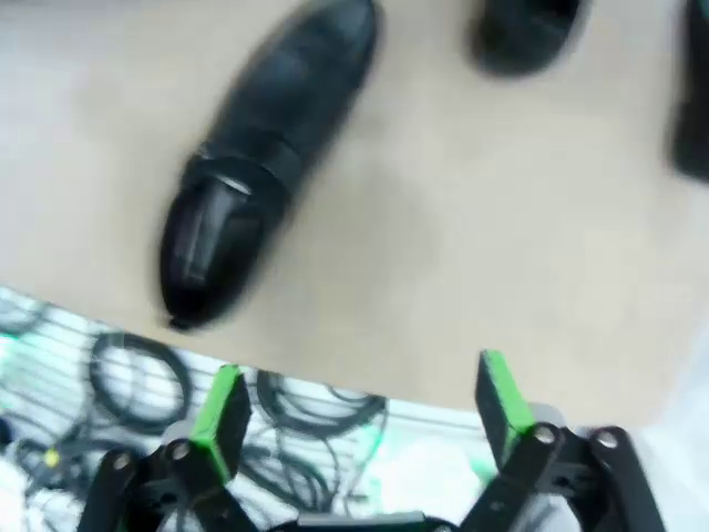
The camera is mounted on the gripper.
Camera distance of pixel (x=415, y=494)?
The distance between the lens and pixel (x=415, y=494) is 48.1 centimetres.
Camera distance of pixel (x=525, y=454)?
The distance between the lens and pixel (x=525, y=454) is 8.2 centimetres.
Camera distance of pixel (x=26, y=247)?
The distance between the lens and pixel (x=26, y=247) is 30.6 centimetres.
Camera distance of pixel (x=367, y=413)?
The distance between the lens and pixel (x=367, y=413) is 53.4 centimetres.
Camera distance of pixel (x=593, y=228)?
The distance between the lens and pixel (x=593, y=228) is 32.6 centimetres.
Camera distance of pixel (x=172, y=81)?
The distance between the lens and pixel (x=172, y=81) is 27.4 centimetres.
